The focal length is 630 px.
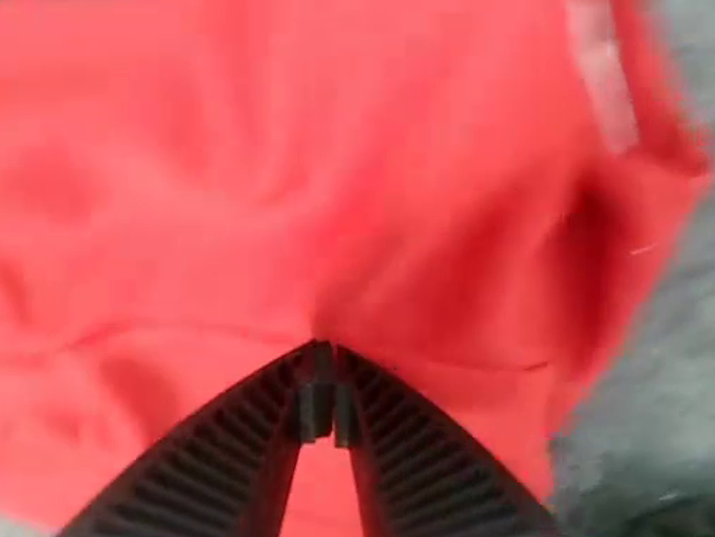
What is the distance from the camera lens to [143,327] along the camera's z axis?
0.474 feet

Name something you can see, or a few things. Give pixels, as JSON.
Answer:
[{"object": "red shirt", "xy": [332, 132]}]

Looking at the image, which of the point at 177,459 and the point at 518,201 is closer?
the point at 177,459

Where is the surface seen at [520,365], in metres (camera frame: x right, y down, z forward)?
(0.036, 0.021, 0.139)

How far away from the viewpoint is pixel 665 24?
11.8 centimetres

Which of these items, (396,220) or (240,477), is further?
(396,220)

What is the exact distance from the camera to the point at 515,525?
83mm

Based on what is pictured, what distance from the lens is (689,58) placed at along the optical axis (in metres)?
0.120

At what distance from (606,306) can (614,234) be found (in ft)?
0.055

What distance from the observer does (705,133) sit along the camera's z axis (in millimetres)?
126

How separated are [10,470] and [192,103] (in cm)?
10.3

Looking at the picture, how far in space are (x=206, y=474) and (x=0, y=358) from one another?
0.081 meters

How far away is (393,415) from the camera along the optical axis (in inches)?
4.28

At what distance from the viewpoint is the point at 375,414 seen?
10.9cm

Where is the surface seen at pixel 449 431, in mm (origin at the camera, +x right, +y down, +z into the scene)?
(15, 27, 103)

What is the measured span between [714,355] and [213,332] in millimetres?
115

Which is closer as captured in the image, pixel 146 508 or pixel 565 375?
pixel 146 508

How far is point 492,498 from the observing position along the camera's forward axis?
8.8 centimetres
